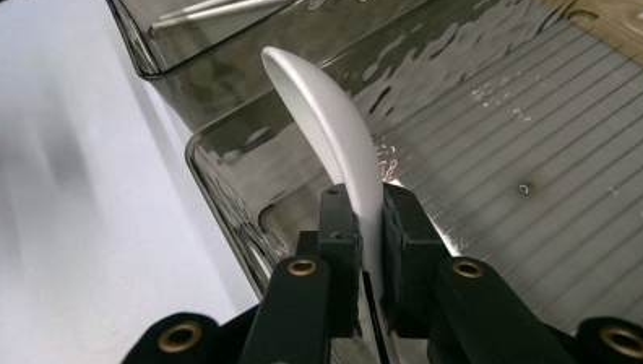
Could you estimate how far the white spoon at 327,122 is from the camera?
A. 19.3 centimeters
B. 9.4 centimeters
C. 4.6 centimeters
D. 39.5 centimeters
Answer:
B.
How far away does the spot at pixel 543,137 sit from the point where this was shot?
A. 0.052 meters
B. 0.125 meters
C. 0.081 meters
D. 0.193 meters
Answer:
D.
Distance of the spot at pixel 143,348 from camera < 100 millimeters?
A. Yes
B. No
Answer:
A.
